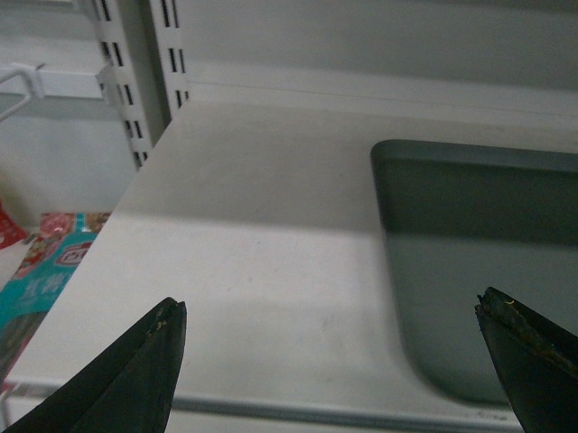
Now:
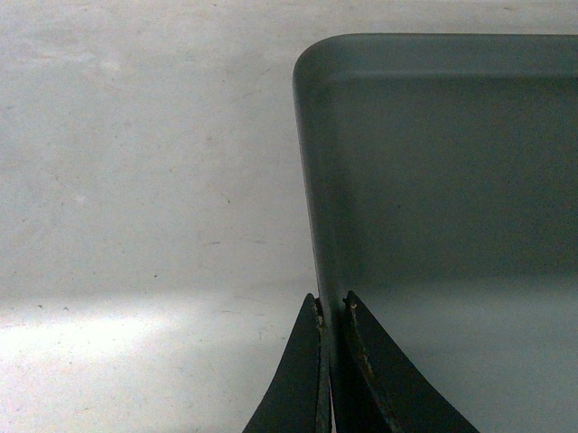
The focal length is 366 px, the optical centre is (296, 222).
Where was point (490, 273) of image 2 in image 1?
[472, 239]
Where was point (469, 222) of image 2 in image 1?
[466, 221]
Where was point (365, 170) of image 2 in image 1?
[421, 197]
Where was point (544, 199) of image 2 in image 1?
[503, 218]
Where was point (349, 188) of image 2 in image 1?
[414, 203]
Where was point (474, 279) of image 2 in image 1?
[465, 239]
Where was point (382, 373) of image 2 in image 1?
on the gripper
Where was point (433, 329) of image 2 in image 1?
[446, 252]
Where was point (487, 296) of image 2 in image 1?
[469, 245]
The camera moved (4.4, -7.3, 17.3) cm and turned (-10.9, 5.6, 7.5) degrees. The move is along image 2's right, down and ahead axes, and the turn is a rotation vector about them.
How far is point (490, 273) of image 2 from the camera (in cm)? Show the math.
Same point in image 1: (472, 239)
Lens distortion: small
Corrected for the turn = (472, 239) rotated by (10.9, -5.6, -7.5) degrees = (428, 149)
Disparity in y = 149 - 273 = -124 px
Pixels from centre = 149 - 222 = -73 px
Depth = (focal length * move down - pixels from centre * move ahead) / disparity = (366 * (-7.3) - (-73) * 17.3) / (-124) = (-2671.8 - (-1262.9)) / (-124) = -1408.9 / (-124) = 11.4 cm
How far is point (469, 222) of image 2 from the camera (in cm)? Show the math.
Same point in image 1: (466, 221)
Lens distortion: small
Corrected for the turn = (466, 221) rotated by (10.9, -5.6, -7.5) degrees = (422, 132)
Disparity in y = 132 - 222 = -90 px
Pixels from centre = 132 - 222 = -90 px
Depth = (focal length * move down - pixels from centre * move ahead) / disparity = (366 * (-7.3) - (-90) * 17.3) / (-90) = (-2671.8 - (-1557)) / (-90) = -1114.8 / (-90) = 12.4 cm
